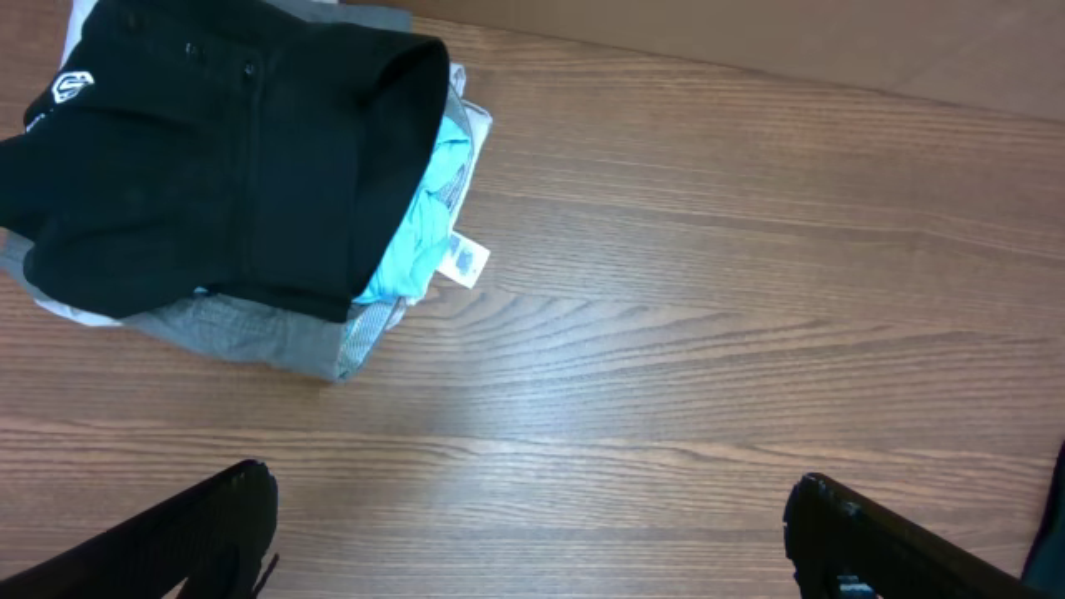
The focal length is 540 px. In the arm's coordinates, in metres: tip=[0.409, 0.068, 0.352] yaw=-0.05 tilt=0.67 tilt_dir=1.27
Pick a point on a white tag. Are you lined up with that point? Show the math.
White tag: at (463, 263)
Spot straight below the gripper: (444, 422)
Gap right in the image ≈ 0.010 m
Gap up in the image ≈ 0.133 m
Image right, in the arm's axes = (cos(yaw), sin(yaw)) = (cos(-0.05), sin(-0.05)) = (0.999, -0.050)
Image up, in the arm's axes = (-sin(yaw), cos(yaw)) = (0.050, 0.999)
Move = gap right × image right + gap up × image up = 0.010 × (0.999, -0.050) + 0.133 × (0.050, 0.999) = (0.017, 0.132) m
Target = tip + move = (0.409, 0.068) + (0.017, 0.132) = (0.426, 0.200) m
Distance to move = √(0.017² + 0.132²) = 0.133 m
Lined up (within 0.02 m)? 0.133 ≥ 0.02, so no
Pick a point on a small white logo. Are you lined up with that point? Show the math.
Small white logo: at (72, 82)
Spot straight below the gripper: (444, 422)
Gap right in the image ≈ -0.222 m
Gap up in the image ≈ 0.190 m
Image right, in the arm's axes = (cos(yaw), sin(yaw)) = (cos(-0.05), sin(-0.05)) = (0.999, -0.050)
Image up, in the arm's axes = (-sin(yaw), cos(yaw)) = (0.050, 0.999)
Move = gap right × image right + gap up × image up = -0.222 × (0.999, -0.050) + 0.190 × (0.050, 0.999) = (-0.212, 0.201) m
Target = tip + move = (0.409, 0.068) + (-0.212, 0.201) = (0.197, 0.269) m
Distance to move = √((-0.212)² + 0.201²) = 0.292 m
Lined up (within 0.02 m)? 0.292 ≥ 0.02, so no
